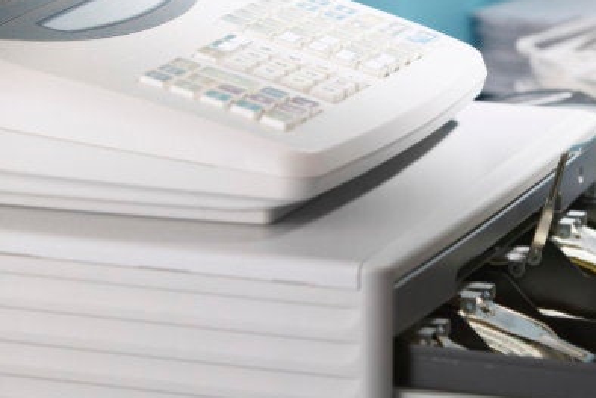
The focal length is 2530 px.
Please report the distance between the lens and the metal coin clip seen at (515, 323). Close to 134.9 cm.
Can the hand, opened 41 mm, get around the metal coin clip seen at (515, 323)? yes
